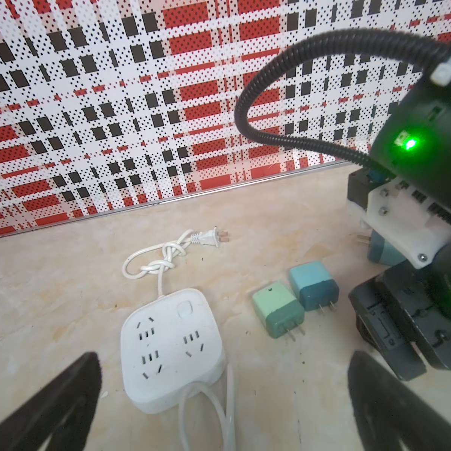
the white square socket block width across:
97 millimeters
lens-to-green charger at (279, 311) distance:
265 millimeters
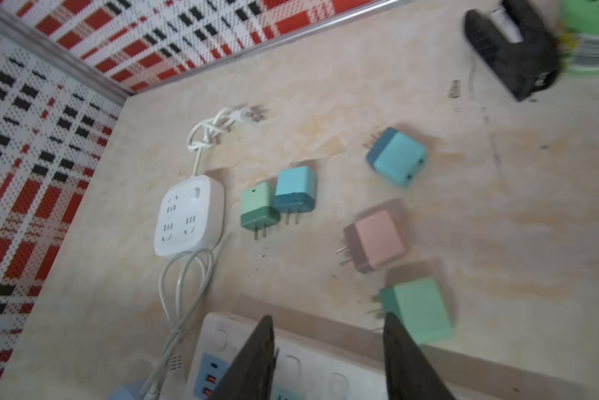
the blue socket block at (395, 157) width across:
49 millimeters
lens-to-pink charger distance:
214 millimeters
